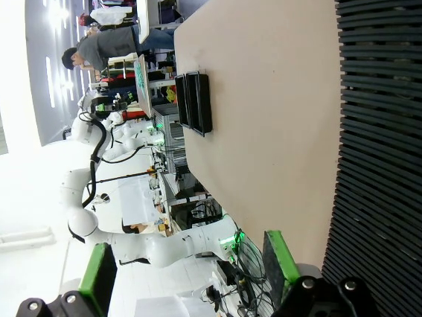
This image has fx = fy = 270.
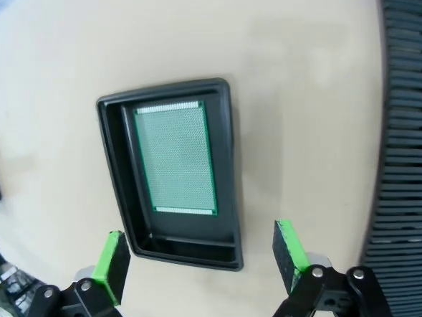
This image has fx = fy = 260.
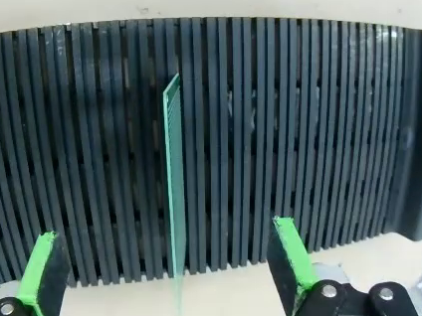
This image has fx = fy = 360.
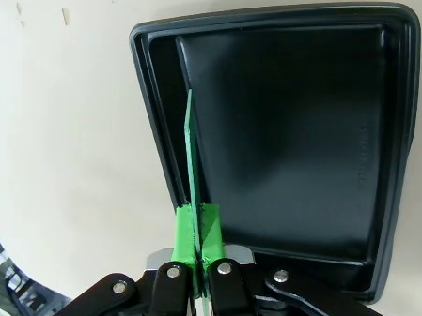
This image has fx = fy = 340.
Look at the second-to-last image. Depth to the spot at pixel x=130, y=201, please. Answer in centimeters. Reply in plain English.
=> Roughly 22.5 cm from the viewpoint.
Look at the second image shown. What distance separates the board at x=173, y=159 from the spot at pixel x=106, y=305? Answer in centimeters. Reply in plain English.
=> I'd say 19.6 cm.
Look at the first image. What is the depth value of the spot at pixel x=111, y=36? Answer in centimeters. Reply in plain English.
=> Approximately 229.0 cm.
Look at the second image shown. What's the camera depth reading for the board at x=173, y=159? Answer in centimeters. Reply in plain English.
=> About 26.7 cm.
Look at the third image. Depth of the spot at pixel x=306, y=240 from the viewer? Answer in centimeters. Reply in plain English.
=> I'd say 27.4 cm.
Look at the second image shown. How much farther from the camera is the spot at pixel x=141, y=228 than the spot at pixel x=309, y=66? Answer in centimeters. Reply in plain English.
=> It's 9.8 cm deeper.
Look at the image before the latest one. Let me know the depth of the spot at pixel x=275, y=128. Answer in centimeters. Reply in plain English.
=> It's roughly 23.7 cm from the lens.
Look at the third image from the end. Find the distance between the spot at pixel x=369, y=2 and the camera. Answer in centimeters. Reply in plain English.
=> That's 16.3 cm.
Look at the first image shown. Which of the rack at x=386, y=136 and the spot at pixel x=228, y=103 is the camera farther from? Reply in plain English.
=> The spot at pixel x=228, y=103, I'd say.
